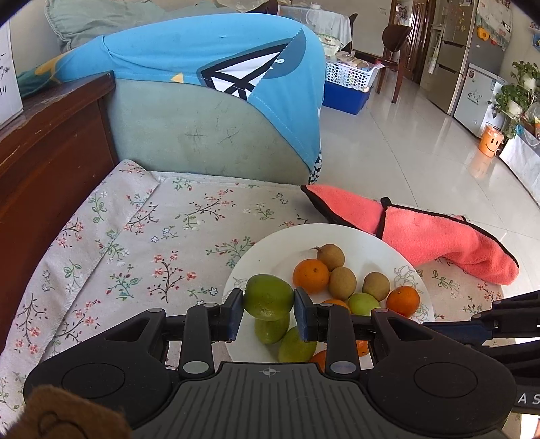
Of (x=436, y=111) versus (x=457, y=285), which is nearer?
(x=457, y=285)

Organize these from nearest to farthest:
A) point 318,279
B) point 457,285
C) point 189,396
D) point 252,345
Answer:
1. point 189,396
2. point 252,345
3. point 318,279
4. point 457,285

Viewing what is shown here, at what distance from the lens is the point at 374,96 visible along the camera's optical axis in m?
2.004

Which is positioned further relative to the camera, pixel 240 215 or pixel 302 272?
pixel 240 215

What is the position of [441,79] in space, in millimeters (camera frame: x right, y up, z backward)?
(2107, 1897, -2135)

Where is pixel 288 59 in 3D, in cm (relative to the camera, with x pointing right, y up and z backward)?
(2.1, 20.3, -24.3)

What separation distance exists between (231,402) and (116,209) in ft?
1.018

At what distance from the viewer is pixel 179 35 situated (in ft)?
0.731

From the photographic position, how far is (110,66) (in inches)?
9.63

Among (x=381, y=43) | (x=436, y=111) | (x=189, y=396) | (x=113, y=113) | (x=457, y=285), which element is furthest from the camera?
(x=436, y=111)

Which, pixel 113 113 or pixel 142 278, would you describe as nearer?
pixel 142 278

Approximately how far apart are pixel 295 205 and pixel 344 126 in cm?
126.0

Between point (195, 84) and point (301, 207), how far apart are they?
0.700 ft

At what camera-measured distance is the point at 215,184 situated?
350mm

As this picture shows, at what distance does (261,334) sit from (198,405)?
0.146 metres

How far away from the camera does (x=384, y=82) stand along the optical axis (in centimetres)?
216.8

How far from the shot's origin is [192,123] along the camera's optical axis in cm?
31.1

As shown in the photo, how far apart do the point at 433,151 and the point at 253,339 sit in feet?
5.483

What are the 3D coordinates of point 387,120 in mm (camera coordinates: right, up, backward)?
(845, 816, -1552)

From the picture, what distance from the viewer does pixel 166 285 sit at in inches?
9.21

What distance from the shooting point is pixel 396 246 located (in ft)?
0.860

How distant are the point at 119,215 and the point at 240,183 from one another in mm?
175

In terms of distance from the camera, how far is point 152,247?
268mm
